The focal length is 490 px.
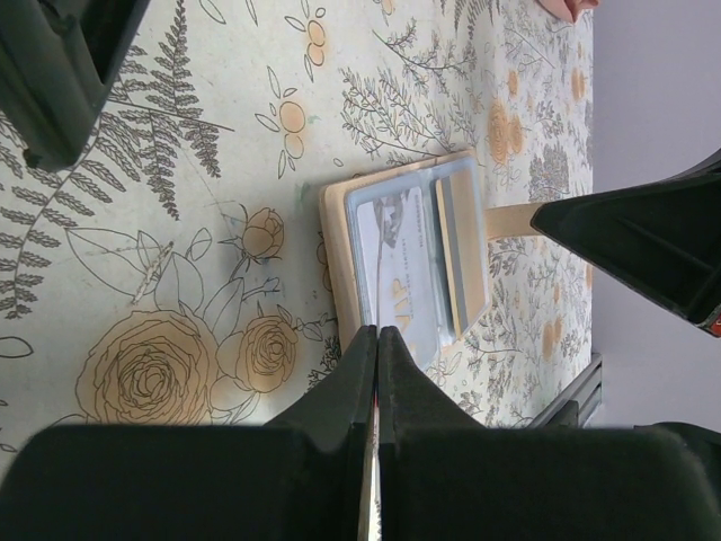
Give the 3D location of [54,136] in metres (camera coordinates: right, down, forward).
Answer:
(-0.047, -0.020, 0.076)

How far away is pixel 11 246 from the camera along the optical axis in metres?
0.105

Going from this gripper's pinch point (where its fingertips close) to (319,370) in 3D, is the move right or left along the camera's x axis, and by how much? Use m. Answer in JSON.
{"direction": "left", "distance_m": 0.022}

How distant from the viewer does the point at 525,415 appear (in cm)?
40.2

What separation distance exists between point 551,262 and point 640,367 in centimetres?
34.5

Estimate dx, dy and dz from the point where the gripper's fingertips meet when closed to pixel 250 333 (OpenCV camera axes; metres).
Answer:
(-0.041, 0.000, 0.009)

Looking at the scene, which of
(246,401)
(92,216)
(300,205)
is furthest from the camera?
(300,205)

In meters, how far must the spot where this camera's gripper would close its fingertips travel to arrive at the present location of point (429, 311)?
0.092

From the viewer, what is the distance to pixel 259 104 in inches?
6.31

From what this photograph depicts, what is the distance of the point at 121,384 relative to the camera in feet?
0.407

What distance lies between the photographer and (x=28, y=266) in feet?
0.352

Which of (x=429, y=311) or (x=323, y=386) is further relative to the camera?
(x=429, y=311)

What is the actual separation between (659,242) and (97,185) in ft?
0.730

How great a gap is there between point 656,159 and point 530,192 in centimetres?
35.9

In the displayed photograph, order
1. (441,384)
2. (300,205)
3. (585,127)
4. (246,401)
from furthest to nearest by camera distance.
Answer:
(585,127) > (441,384) > (300,205) > (246,401)

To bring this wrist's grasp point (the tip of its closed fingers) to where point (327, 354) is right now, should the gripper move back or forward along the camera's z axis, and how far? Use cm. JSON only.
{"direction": "forward", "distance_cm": 4.0}

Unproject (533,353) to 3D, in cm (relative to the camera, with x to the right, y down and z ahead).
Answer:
(15.2, 7.3, 41.7)

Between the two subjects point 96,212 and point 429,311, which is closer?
point 96,212

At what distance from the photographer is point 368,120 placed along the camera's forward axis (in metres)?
0.211

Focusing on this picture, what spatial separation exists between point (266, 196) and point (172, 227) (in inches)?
1.44

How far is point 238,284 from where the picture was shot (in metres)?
0.154

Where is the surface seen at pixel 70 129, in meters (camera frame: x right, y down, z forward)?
(-0.045, -0.022, 0.078)

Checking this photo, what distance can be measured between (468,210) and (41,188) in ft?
0.694

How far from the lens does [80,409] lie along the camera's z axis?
11.6cm

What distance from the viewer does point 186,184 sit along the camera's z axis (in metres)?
0.138

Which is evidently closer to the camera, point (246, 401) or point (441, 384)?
point (246, 401)

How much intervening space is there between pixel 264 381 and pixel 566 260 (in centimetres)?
43.8
